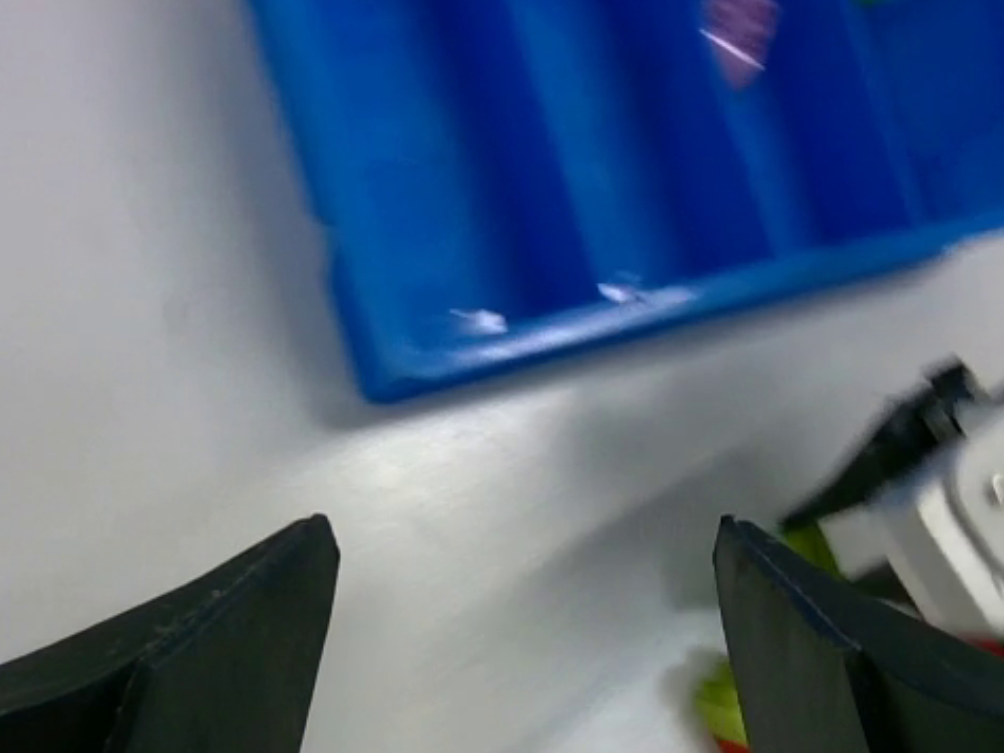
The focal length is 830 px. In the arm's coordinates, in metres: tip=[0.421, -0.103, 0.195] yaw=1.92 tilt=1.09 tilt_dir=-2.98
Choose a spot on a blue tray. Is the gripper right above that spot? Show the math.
Blue tray: pixel (544, 180)
Where the gripper would land: (381, 570)
Offset right in the picture ≈ 0.054 m
Offset up in the picture ≈ 0.153 m
Picture right, in the arm's axes = (cos(yaw), sin(yaw)) = (cos(1.92), sin(1.92)) = (-0.342, 0.940)
Picture up, in the arm's axes = (-sin(yaw), cos(yaw)) = (-0.940, -0.342)
Move = offset right * picture right + offset up * picture up = 0.054 * (-0.342, 0.940) + 0.153 * (-0.940, -0.342) = (-0.162, -0.002) m
Goal = tip + move = (0.421, -0.103) + (-0.162, -0.002) = (0.259, -0.105) m
Length of the move = sqrt((-0.162)^2 + (-0.002)^2) = 0.162 m
Lined up (within 0.02 m)? 0.162 >= 0.02, so no
